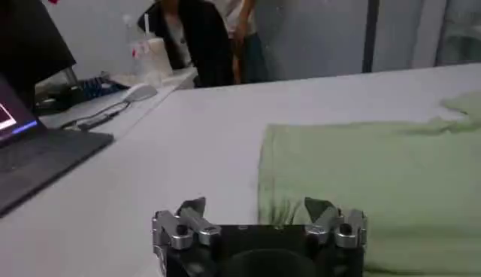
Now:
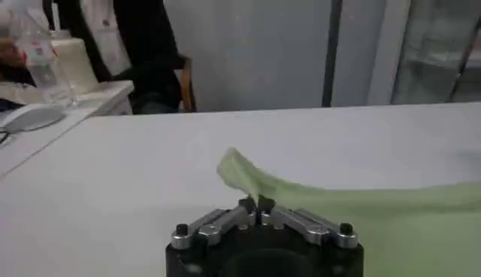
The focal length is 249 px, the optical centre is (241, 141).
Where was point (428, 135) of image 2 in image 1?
[419, 87]
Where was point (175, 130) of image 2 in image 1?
[235, 94]
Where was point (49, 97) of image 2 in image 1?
[146, 79]
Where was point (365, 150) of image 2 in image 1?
[367, 98]
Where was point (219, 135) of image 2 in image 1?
[265, 95]
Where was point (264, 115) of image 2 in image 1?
[297, 83]
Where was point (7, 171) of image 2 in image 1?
[139, 119]
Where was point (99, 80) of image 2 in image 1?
[173, 69]
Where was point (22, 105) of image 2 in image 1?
[130, 86]
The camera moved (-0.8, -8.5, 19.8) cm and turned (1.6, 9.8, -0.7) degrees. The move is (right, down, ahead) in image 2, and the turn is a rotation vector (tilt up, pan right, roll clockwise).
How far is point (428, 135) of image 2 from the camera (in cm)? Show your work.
Same point in image 1: (419, 87)
Lens distortion: small
With the camera's turn undone = (419, 87) rotated by (-1.6, -9.8, 0.7) degrees = (361, 101)
Shift in x = 361 - 428 = -67 px
Pixels from centre = 361 - 241 = 120 px
Depth = (focal length * move right - pixels from centre * move ahead) / shift = (249 * (-0.8) - 120 * 19.8) / (-67) = (-199.2 - 2376) / (-67) = -2575.2 / (-67) = 38.4 cm
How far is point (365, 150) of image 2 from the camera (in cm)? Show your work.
Same point in image 1: (367, 98)
Lens distortion: small
With the camera's turn undone = (367, 98) rotated by (-1.6, -9.8, 0.7) degrees = (317, 109)
Shift in x = 317 - 365 = -48 px
Pixels from centre = 317 - 241 = 76 px
Depth = (focal length * move right - pixels from centre * move ahead) / shift = (249 * (-0.8) - 76 * 19.8) / (-48) = (-199.2 - 1504.8) / (-48) = -1704 / (-48) = 35.5 cm
